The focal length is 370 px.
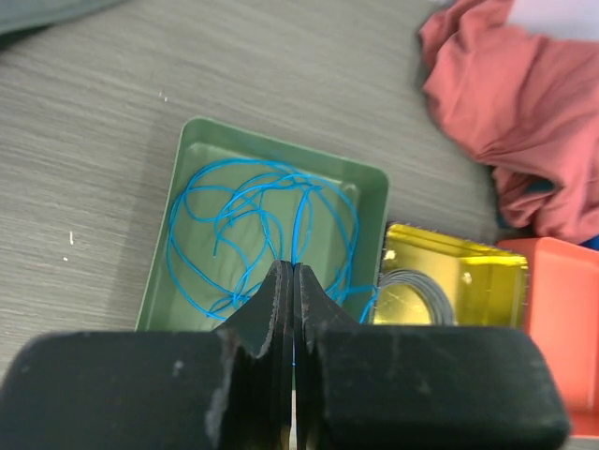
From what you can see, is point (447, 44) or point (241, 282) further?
point (447, 44)

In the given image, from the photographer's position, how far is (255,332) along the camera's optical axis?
0.078m

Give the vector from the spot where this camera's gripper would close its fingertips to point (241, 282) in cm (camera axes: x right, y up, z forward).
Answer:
(-5.1, -3.3, 18.7)

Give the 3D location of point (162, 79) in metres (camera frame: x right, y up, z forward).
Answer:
(-0.125, 0.134, 0.331)

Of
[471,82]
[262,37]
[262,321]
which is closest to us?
[262,321]

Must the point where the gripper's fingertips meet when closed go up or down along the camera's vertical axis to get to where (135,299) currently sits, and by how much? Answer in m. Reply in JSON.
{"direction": "down", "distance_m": 0.043}

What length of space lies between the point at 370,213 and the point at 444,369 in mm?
321

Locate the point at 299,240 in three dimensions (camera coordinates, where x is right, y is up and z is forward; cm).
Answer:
(-0.1, -1.3, 35.7)

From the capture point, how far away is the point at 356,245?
363 mm

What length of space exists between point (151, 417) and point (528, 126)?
0.453m

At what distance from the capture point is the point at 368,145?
0.390 m

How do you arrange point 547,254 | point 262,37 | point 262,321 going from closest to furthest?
point 262,321, point 262,37, point 547,254

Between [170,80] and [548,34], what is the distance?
0.444 metres

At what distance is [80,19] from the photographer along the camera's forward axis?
1.028 feet

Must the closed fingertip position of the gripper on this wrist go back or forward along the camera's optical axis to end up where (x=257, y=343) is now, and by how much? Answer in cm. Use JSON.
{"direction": "back", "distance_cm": 7.9}

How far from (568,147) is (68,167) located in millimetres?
444

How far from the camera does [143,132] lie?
0.322 m

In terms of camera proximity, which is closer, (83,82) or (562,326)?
(83,82)

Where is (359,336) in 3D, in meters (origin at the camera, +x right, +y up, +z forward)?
(0.005, -0.010, 0.034)

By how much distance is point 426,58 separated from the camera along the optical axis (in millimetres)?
413

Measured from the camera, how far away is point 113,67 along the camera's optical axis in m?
0.319

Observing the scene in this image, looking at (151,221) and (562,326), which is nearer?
(151,221)

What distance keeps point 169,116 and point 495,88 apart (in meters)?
0.339

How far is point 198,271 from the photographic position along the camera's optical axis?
1.065 ft

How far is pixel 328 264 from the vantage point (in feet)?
1.195

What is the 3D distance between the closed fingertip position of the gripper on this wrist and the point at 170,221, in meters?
0.203

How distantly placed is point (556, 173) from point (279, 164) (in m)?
0.258
